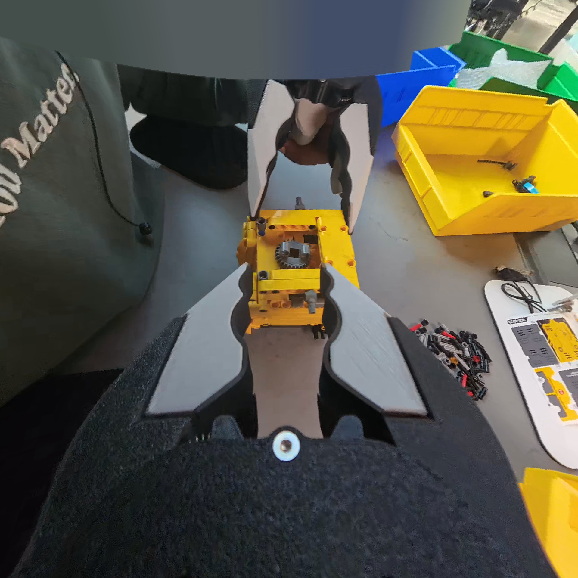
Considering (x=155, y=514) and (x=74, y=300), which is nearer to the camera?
(x=155, y=514)

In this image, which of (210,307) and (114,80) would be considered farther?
(114,80)

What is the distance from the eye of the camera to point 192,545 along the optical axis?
0.039m

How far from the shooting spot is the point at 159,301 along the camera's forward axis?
25.9 cm

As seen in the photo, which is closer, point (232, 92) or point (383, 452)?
point (383, 452)

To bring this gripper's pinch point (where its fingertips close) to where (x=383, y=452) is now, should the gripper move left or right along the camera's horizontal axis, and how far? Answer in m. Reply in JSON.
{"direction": "right", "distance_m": 0.020}

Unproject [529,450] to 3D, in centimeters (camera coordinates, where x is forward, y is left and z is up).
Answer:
(26.1, -25.8, -17.4)

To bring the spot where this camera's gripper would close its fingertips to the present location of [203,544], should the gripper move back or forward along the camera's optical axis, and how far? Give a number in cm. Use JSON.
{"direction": "back", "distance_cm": 11.3}

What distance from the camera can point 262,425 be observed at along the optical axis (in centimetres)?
22.6

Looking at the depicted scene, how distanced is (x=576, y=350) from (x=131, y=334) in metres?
0.534

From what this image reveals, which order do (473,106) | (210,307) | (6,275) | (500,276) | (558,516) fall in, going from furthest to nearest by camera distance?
(473,106) > (500,276) > (558,516) > (6,275) > (210,307)

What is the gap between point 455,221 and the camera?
1.088 ft

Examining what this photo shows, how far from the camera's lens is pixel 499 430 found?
26.5cm

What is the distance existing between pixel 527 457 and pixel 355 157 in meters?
0.353

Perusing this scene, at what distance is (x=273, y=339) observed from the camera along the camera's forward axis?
263 mm

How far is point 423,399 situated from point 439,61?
0.682 metres

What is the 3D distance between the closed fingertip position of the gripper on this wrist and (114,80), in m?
0.258

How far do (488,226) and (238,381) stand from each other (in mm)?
457

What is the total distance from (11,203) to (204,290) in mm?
155

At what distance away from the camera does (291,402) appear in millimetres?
240

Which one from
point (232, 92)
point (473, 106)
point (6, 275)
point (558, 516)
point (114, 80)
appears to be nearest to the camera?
point (6, 275)

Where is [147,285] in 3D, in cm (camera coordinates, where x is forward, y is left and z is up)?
(26.2, 15.3, 0.4)

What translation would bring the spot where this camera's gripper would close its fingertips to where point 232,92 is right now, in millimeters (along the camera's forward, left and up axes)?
(137, 67, 221)

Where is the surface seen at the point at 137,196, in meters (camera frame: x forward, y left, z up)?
(0.294, 0.184, 0.112)

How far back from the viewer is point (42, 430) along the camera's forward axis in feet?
0.594

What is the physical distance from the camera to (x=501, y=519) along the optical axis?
0.147 ft

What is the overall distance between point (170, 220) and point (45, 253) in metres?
0.154
